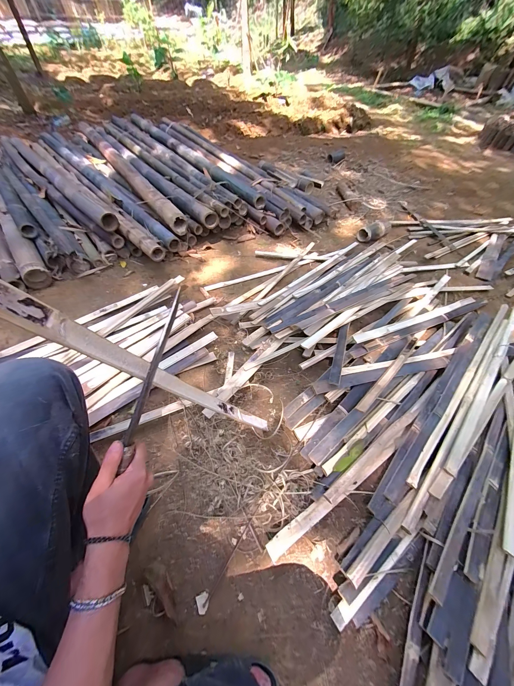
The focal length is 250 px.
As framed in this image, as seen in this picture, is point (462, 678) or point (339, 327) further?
point (339, 327)

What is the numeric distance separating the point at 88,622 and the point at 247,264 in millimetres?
1291

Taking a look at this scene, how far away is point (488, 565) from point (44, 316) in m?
0.888

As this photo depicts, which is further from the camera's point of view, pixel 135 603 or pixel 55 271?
pixel 55 271

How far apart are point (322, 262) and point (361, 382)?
77.2cm

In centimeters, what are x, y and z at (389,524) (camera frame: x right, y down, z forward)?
(29.8, 41.0, 56.1)

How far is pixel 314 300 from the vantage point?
3.362ft

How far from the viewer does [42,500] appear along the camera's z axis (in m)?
0.343

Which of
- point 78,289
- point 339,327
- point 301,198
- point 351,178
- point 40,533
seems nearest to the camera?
point 40,533

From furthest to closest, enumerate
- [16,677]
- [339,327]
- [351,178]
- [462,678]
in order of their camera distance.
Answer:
1. [351,178]
2. [339,327]
3. [462,678]
4. [16,677]

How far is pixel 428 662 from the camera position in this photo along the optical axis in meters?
0.438

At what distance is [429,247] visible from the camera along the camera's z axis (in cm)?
156.5

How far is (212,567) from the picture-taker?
0.543m

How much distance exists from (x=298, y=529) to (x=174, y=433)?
15.52 inches

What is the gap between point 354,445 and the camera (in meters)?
0.649

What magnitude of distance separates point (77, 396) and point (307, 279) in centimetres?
100.1

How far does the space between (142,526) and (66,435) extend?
354mm

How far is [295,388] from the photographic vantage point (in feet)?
2.711

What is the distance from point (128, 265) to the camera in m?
1.266

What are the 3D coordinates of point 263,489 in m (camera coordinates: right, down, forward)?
(0.016, 0.361, 0.614)

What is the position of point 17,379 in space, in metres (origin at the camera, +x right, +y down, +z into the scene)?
(-0.330, 0.050, 0.344)

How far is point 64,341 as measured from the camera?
0.929 ft

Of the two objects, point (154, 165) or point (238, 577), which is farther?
point (154, 165)
